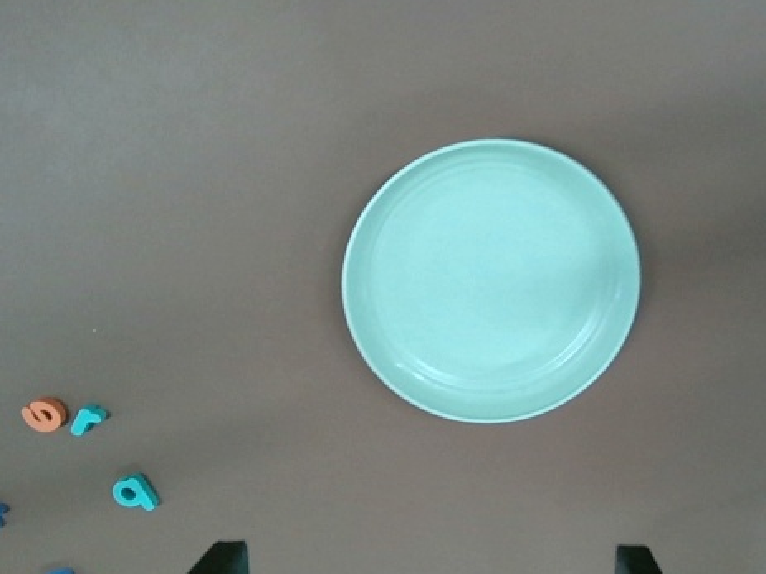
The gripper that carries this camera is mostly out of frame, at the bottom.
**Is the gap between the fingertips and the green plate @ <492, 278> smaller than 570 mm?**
Yes.

